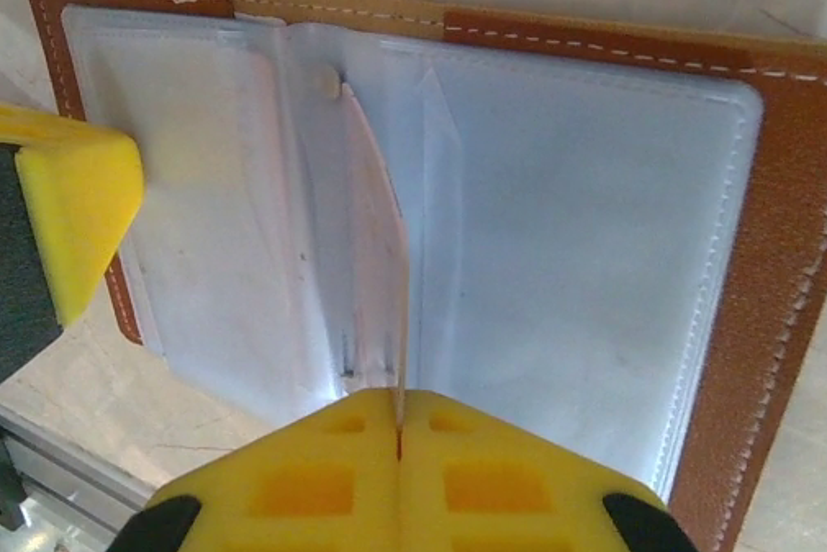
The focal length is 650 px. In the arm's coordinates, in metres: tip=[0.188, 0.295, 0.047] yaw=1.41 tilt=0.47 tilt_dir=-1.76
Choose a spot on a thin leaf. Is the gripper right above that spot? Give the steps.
Thin leaf: pixel (384, 262)
Spot straight below the gripper: (471, 313)
Gap right in the picture ≈ -0.016 m
Gap up in the picture ≈ 0.006 m
Picture right, in the arm's axes = (cos(yaw), sin(yaw)) = (cos(1.41), sin(1.41)) = (0.160, 0.987)
Picture up, in the arm's axes = (-sin(yaw), cos(yaw)) = (-0.987, 0.160)
Move = gap right · picture right + gap up · picture up = -0.016 · (0.160, 0.987) + 0.006 · (-0.987, 0.160) = (-0.008, -0.015) m
Target = tip + move = (0.188, 0.295) + (-0.008, -0.015) = (0.180, 0.280) m
Length of the move = √((-0.008)² + (-0.015)²) = 0.017 m
Lined up (within 0.02 m)? 0.017 < 0.02, so yes
